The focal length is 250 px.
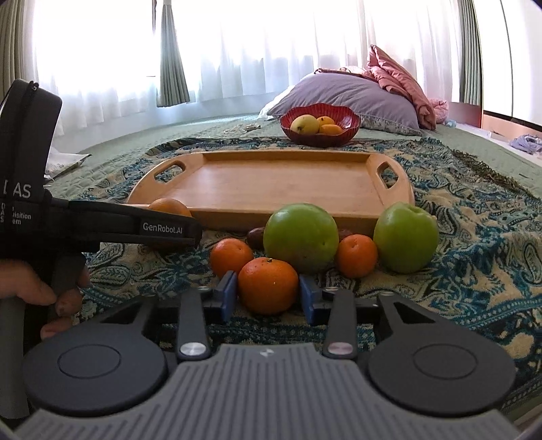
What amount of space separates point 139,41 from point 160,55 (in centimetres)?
22.1

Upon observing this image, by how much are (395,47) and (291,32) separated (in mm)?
734

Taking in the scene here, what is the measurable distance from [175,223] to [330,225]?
0.357 feet

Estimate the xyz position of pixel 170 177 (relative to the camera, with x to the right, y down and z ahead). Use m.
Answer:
(-0.177, -0.069, 0.434)

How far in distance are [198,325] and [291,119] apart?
2.258 ft

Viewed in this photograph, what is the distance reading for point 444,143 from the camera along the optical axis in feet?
2.24

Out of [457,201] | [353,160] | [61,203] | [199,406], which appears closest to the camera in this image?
[199,406]

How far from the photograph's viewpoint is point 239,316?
0.16 m

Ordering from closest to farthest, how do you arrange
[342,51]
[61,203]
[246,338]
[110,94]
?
[61,203]
[246,338]
[110,94]
[342,51]

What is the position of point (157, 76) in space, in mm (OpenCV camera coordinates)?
(-809, -1020, 1525)

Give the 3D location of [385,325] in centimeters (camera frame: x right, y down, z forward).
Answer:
(3.7, 3.5, 6.8)

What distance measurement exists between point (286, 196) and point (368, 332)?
8.27 inches

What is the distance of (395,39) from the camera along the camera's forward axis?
1257 millimetres

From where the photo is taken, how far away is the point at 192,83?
67.32 inches

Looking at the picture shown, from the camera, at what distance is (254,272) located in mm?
132

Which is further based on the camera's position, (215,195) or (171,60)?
(171,60)

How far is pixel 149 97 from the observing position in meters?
1.55

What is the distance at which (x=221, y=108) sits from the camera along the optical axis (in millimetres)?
1791

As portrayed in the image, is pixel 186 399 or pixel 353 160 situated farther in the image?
pixel 353 160

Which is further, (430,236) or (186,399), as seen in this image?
(430,236)

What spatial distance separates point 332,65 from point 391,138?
1082 mm

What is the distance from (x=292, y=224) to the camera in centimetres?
18.4

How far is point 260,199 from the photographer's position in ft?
1.02
